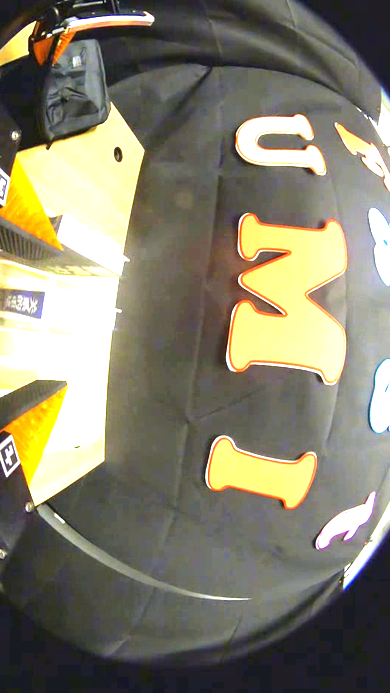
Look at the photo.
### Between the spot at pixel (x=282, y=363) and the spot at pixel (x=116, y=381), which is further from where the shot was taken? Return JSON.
{"estimate": "spot at pixel (x=116, y=381)"}

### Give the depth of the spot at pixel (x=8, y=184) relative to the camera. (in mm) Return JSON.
{"estimate_mm": 49}

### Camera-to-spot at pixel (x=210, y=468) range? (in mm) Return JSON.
{"estimate_mm": 520}

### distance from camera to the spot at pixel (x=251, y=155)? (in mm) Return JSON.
{"estimate_mm": 495}

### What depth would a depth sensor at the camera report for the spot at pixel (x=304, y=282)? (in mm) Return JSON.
{"estimate_mm": 443}

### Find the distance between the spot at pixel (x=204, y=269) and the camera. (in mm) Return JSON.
{"estimate_mm": 548}

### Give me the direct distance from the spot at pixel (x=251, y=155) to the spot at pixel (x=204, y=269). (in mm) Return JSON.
{"estimate_mm": 378}

